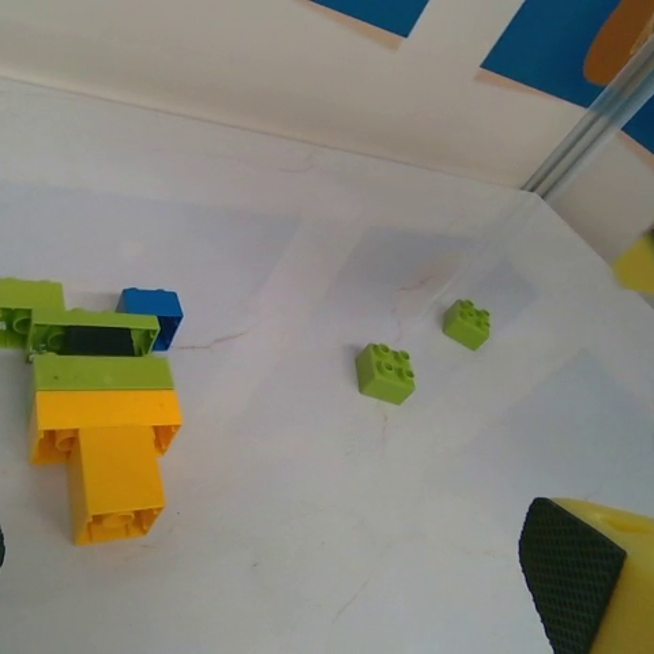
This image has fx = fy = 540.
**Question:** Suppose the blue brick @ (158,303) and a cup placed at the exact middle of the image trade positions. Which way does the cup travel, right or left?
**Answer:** left

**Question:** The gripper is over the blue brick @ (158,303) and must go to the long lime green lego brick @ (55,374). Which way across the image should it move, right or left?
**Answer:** left

